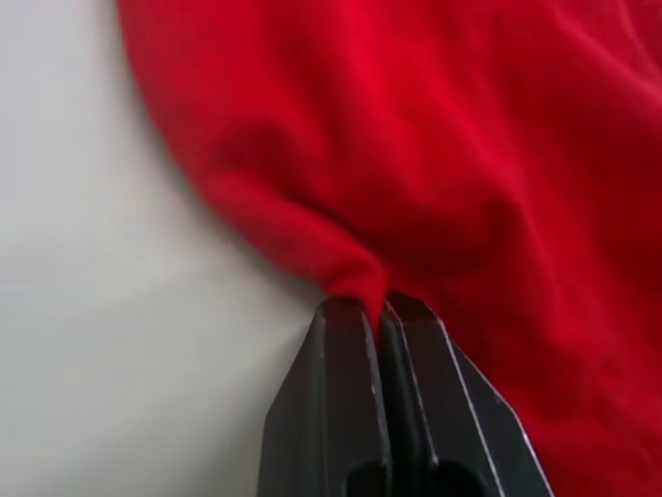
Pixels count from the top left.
deeper object, point (420, 402) vs point (585, 109) - Point (585, 109)
point (270, 420) / point (179, 192) distance - 4.1cm
point (243, 85) to point (270, 420) depth separation - 2.3cm
point (469, 89) → point (420, 402) length - 7.3cm
point (179, 192) depth estimate - 8.4cm
